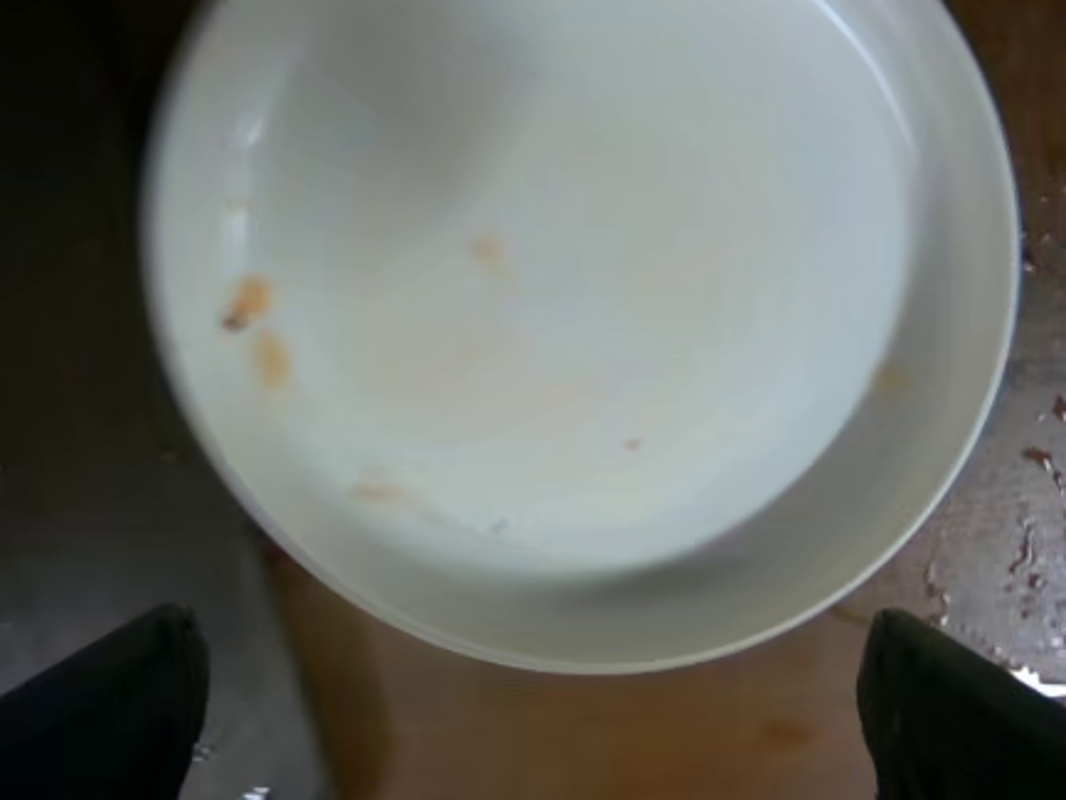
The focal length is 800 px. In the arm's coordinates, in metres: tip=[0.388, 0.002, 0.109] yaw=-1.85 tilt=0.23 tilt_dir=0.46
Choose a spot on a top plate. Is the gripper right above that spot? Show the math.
Top plate: pixel (582, 225)
Going straight down, the gripper lands at: (599, 383)
Gap right in the image ≈ -0.005 m
Gap up in the image ≈ 0.039 m
Image right, in the arm's axes = (cos(yaw), sin(yaw)) = (cos(-1.85), sin(-1.85)) = (-0.276, -0.961)
Image up, in the arm's axes = (-sin(yaw), cos(yaw)) = (0.961, -0.276)
Move = gap right × image right + gap up × image up = -0.005 × (-0.276, -0.961) + 0.039 × (0.961, -0.276) = (0.039, -0.006) m
Target = tip + move = (0.388, 0.002) + (0.039, -0.006) = (0.427, -0.004) m
Length of the move = √(0.039² + (-0.006)²) = 0.039 m
Lined up (within 0.02 m)? 0.039 ≥ 0.02, so no
